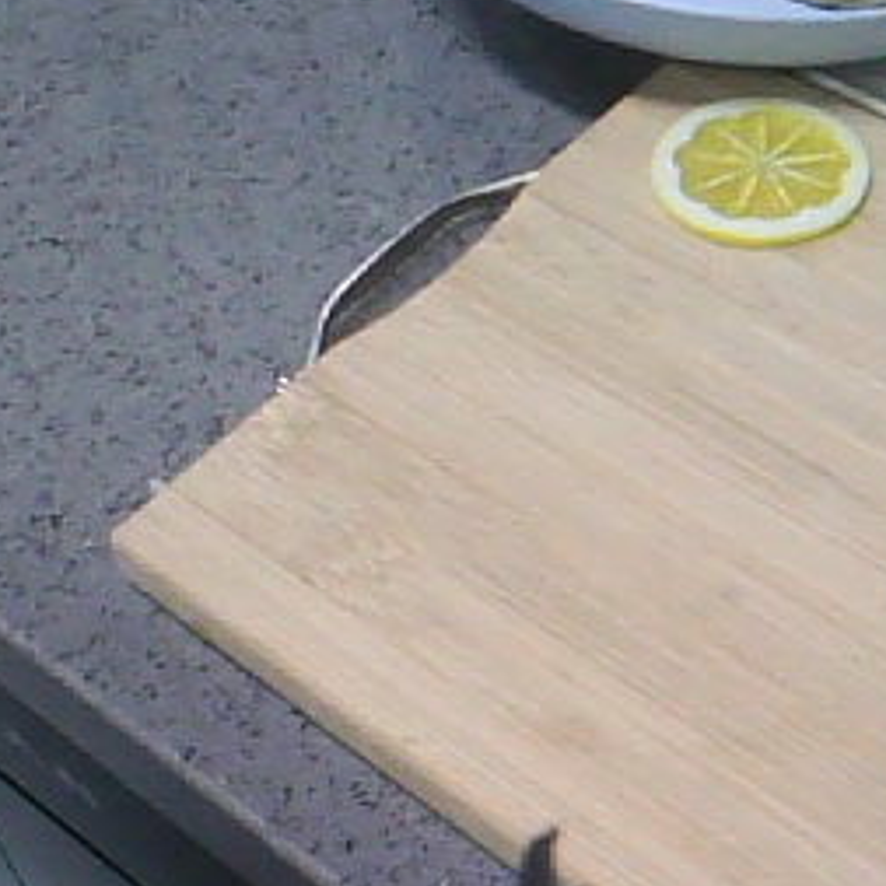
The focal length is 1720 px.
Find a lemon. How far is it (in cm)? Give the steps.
Pixel: (751, 169)
Opposite edges: (653, 171), (870, 171)
Span in pixels = 870 − 653 = 217 px
Physical span ≈ 5.8 cm
Distance from the camera = focal length × physical span ÷ span in pixels = 1720 × 5.8 ÷ 217 = 46.0 cm
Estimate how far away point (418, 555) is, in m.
0.400
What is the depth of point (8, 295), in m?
0.476
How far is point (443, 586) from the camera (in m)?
0.395
